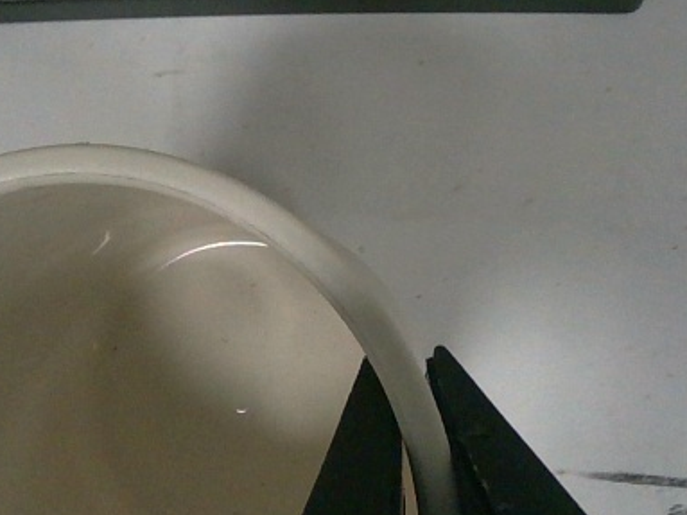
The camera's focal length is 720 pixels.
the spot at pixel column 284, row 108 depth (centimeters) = 20.0
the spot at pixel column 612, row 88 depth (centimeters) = 19.0
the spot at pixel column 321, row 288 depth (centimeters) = 8.4
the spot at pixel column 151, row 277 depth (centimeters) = 16.0
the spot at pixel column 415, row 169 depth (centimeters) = 19.5
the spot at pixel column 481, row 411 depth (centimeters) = 8.4
